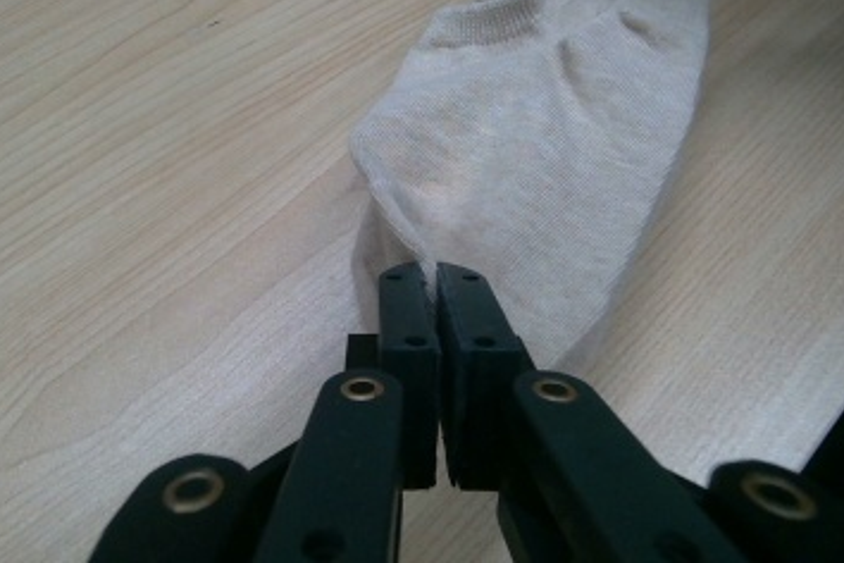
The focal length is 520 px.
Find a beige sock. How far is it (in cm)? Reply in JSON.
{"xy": [523, 132], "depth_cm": 16.4}
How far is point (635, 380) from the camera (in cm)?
14.1
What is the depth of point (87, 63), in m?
0.21
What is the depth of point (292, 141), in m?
0.18
